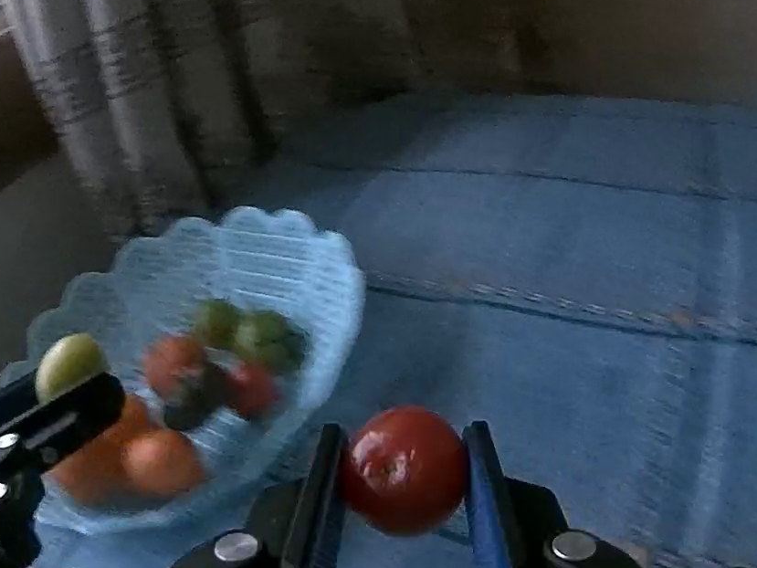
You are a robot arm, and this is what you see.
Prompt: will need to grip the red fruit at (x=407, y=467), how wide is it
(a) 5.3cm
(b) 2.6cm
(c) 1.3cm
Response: b

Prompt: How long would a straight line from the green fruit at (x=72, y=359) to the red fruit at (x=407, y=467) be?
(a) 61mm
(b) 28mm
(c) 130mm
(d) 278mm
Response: c

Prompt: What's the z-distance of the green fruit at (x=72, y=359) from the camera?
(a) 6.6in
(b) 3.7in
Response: a

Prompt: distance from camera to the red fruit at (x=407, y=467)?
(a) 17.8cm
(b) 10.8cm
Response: b

